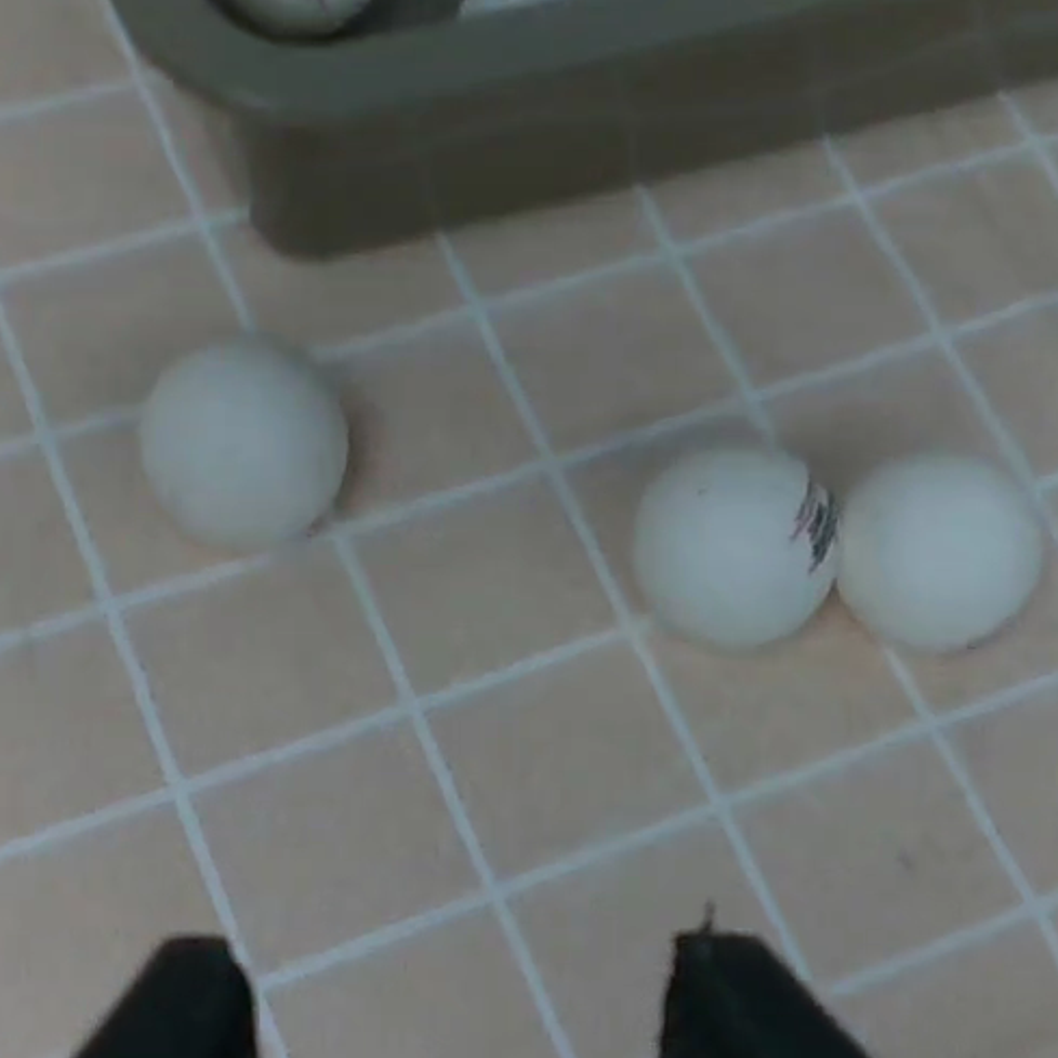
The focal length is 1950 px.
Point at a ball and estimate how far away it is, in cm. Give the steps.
Pixel: (247, 427)
Edges: (212, 347), (278, 544)
Apparent span = √((278 - 212)² + (544 - 347)²) = 208 px
Actual span ≈ 3.9 cm
Distance = focal length · actual span / apparent span = 1950 · 3.9 / 208 = 36.6 cm
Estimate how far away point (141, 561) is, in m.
0.382
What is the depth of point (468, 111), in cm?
36.6
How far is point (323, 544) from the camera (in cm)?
38.9
